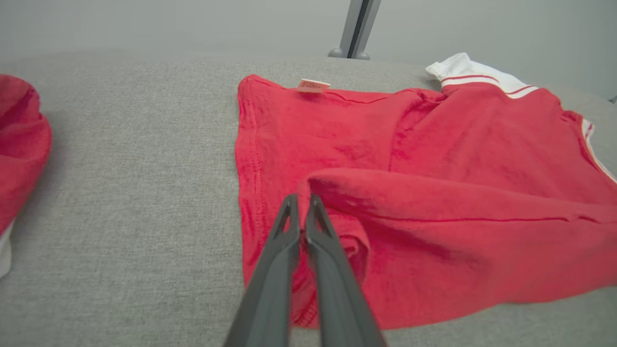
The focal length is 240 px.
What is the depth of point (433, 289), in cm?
14.4
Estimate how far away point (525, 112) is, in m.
0.270
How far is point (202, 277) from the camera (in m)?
0.135
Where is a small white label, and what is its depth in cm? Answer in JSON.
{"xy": [309, 86], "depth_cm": 21.9}
